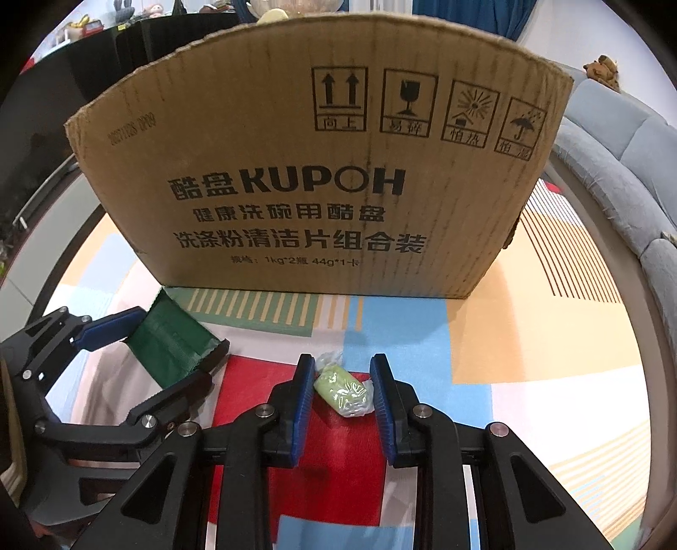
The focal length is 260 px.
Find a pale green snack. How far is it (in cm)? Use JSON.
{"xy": [346, 396], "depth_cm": 10.8}
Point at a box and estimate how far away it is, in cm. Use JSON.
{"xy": [351, 153], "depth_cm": 8.4}
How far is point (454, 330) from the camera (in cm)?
15.3
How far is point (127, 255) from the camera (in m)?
0.204
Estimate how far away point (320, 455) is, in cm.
11.4
